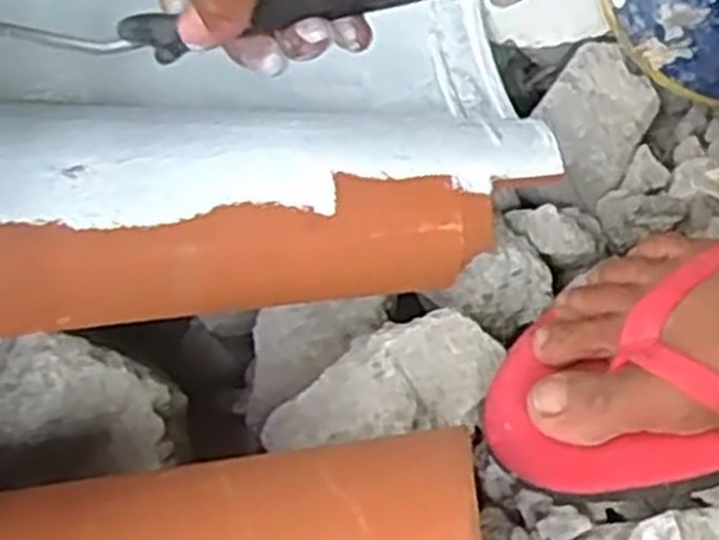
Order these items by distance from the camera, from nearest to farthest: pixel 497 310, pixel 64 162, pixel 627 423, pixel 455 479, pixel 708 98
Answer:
pixel 455 479
pixel 627 423
pixel 64 162
pixel 497 310
pixel 708 98

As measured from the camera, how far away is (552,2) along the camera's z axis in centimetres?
69.0

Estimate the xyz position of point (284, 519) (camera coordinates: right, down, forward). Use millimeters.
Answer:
(-27, 94, 398)

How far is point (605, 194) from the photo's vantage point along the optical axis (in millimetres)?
618

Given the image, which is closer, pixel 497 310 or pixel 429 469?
pixel 429 469

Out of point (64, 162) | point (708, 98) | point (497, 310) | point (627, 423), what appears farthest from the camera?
point (708, 98)

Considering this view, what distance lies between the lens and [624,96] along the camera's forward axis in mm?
648

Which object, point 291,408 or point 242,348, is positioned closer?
point 291,408

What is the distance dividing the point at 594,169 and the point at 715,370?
8.59 inches

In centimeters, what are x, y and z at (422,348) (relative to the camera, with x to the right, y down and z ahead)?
(3.1, 3.8, 50.4)

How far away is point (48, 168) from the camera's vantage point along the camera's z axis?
504 millimetres

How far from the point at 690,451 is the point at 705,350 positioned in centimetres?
4.6

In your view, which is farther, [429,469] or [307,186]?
[307,186]

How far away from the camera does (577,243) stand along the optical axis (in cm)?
56.2

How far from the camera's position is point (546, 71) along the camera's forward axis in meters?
0.730

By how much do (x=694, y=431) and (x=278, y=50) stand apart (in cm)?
24.7

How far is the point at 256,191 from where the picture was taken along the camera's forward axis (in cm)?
51.7

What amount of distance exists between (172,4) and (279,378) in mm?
220

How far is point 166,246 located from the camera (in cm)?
50.6

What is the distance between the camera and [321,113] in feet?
1.858

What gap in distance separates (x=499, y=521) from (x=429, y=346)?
0.090 m

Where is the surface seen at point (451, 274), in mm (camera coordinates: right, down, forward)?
(50, 2, 543)

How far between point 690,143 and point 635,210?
112mm
